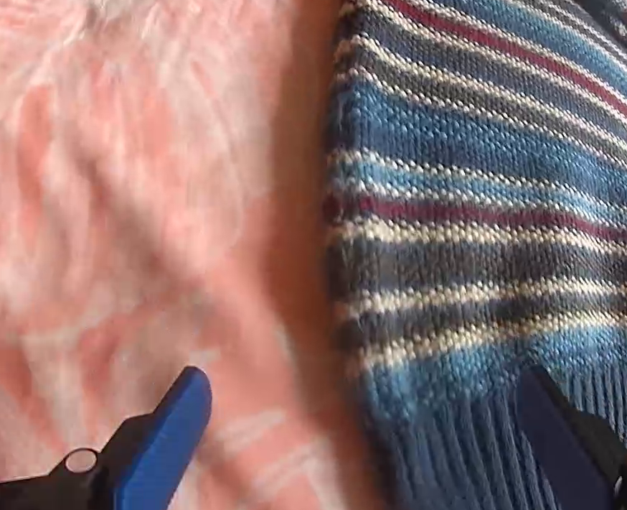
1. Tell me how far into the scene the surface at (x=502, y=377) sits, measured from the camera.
0.168 metres
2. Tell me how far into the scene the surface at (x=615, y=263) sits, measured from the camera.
0.203 metres
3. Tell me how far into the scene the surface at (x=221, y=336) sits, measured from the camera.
0.153 metres
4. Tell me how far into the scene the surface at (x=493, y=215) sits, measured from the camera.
0.187 metres
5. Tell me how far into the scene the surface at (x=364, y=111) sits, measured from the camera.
0.173 metres
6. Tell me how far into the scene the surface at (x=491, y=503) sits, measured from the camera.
0.147 metres
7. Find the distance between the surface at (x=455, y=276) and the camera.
0.174 metres
